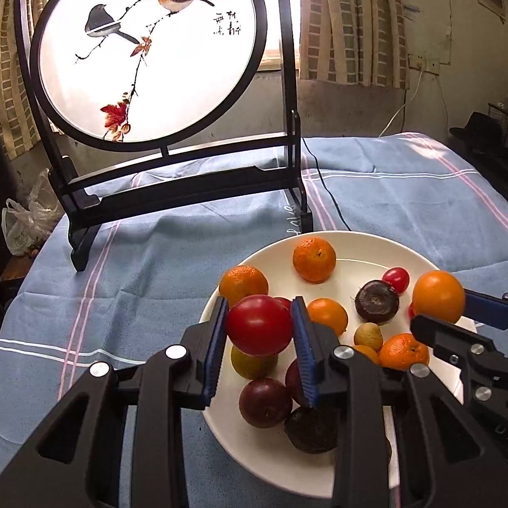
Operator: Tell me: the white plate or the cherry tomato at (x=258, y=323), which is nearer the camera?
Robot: It looks like the cherry tomato is nearer.
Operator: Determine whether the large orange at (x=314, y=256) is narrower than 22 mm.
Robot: no
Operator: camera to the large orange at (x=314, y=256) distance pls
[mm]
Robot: The depth is 240 mm.
